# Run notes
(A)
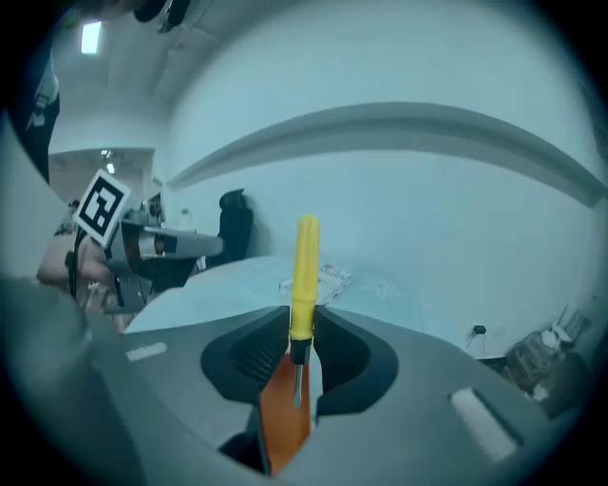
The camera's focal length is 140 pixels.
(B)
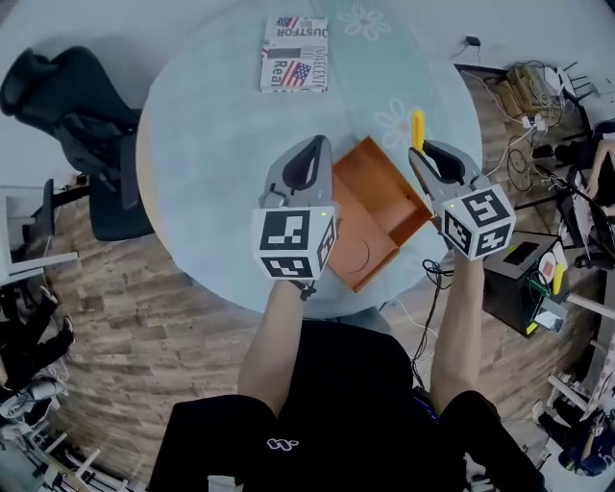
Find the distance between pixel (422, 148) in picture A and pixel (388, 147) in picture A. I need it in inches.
approximately 6.6 inches

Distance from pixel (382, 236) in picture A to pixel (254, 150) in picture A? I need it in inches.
approximately 41.6 inches

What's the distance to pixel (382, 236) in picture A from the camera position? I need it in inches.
approximately 26.7 inches

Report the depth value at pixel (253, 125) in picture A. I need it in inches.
approximately 28.2 inches

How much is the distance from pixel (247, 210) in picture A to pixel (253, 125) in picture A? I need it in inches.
approximately 21.5 inches

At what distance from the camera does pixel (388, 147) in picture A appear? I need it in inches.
approximately 22.5 inches

